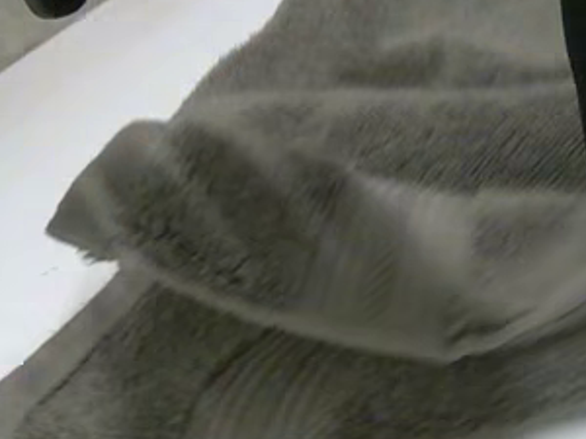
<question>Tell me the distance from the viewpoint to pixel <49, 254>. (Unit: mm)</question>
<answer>416 mm</answer>
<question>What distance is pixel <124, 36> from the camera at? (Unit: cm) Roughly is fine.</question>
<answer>61 cm</answer>
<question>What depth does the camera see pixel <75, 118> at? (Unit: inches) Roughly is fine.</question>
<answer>21 in</answer>
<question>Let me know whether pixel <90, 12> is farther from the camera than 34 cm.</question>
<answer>Yes</answer>
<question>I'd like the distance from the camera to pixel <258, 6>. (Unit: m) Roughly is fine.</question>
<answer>0.56 m</answer>
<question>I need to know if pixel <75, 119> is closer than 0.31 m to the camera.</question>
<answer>No</answer>
